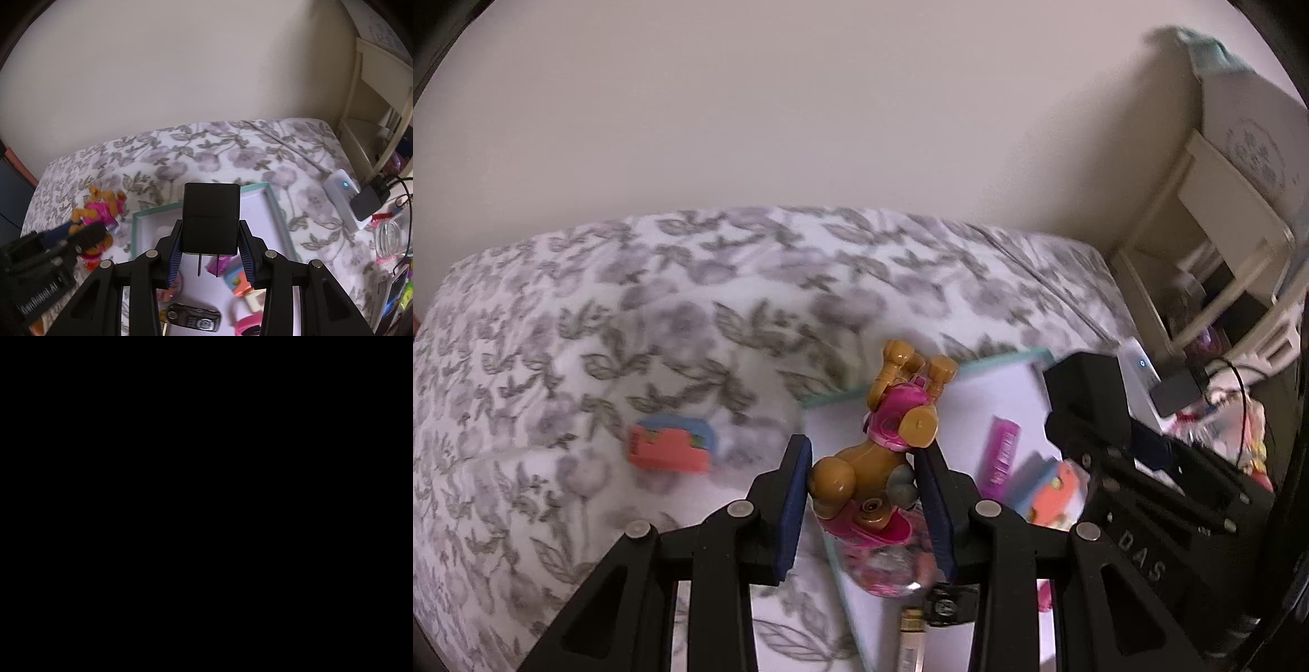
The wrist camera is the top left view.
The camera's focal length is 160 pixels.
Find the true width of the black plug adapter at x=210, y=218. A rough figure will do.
To grasp the black plug adapter at x=210, y=218, the gripper must open about 4 centimetres.
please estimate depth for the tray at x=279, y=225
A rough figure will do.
From where the picture was taken, the tray at x=279, y=225 is about 22 centimetres away.
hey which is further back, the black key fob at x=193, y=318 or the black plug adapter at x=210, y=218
Ranking the black key fob at x=193, y=318 and the black plug adapter at x=210, y=218 by depth, the farther comes out as the black key fob.
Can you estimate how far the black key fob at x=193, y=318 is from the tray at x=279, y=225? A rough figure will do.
The distance separating the tray at x=279, y=225 and the black key fob at x=193, y=318 is roughly 18 centimetres.
